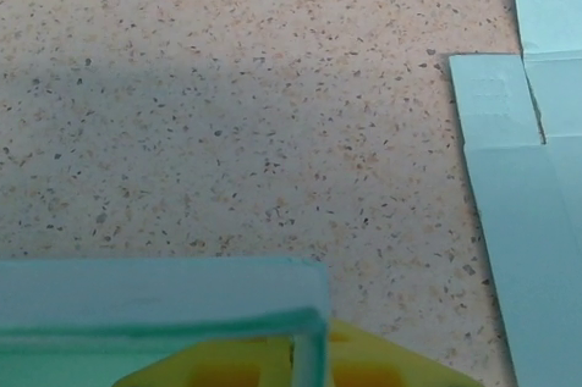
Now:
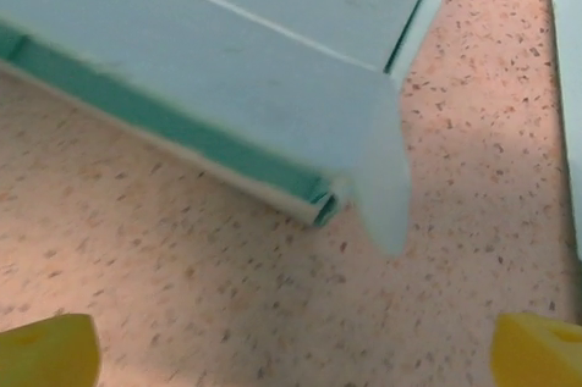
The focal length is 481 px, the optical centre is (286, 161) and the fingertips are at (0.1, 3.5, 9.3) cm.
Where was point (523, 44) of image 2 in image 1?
[455, 263]
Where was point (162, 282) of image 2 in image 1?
out of view
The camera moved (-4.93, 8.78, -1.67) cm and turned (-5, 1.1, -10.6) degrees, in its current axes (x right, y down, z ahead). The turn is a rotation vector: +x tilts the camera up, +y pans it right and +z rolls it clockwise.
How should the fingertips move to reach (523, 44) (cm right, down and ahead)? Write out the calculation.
Same point in image 1: (455, 263)
Lens distortion: small
Without the rotation = (455, 263) rotated by (5, -1.1, 10.6) degrees = (425, 247)
Disparity in y = 247 - 44 = 203 px
Pixels from centre = 247 - 161 = 86 px
Depth = (focal length × move down - pixels from centre × move ahead) / disparity = (481 × 8.78 - 86 × (-1.67)) / 203 = (4223.18 - (-143.62)) / 203 = 4366.8 / 203 = 21.5 cm
Right of the camera = (x - centre x) × depth / focal length = (523 - 286) × 21.5 / 481 = 10.6 cm
Down from the camera = (y - centre y) × depth / focal length = (44 - 161) × 21.5 / 481 = -5.2 cm
From the fingertips = (right, down, depth) - fingertips = (10.6, -5.2, 21.5) - (0.1, 3.5, 9.3) = (10.5, -8.7, 12.2) cm
If I closed now, would that point be between the fingertips? no
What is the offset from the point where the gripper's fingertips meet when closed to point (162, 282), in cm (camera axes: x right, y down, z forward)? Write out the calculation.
Same point in image 1: out of view, so can't triangulate
Estimated depth ≈ 17.1 cm
Right of the camera = (x - centre x) × depth / focal length = (162 - 286) × 17.1 / 481 = -4.4 cm
Down from the camera = (y - centre y) × depth / focal length = (282 - 161) × 17.1 / 481 = 4.3 cm
From the fingertips = (right, down, depth) - fingertips = (-4.4, 4.3, 17.1) - (0.1, 3.5, 9.3) = (-4.5, 0.8, 7.8) cm
If I closed now, would that point be between the fingertips? no
